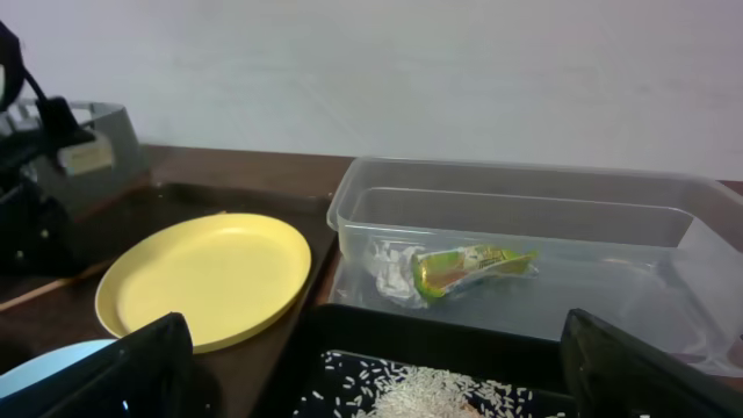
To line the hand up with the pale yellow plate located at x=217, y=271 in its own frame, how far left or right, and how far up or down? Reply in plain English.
The in-plane displacement from the gripper axis to the pale yellow plate located at x=217, y=271 amounts to 14.8 centimeters left and 13.7 centimeters down.
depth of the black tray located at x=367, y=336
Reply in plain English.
From the viewpoint of this photo, the black tray located at x=367, y=336 is 27.8 centimeters away.
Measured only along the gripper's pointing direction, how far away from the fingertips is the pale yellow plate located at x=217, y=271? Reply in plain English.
In the pointing direction, the distance still to close between the jaws and the pale yellow plate located at x=217, y=271 is 23.5 centimeters.
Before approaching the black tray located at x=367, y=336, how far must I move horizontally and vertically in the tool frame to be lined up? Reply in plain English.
In the end effector's frame, pointing the fingers straight at the black tray located at x=367, y=336 calls for a shift of 0.1 centimeters left and 13.1 centimeters down.
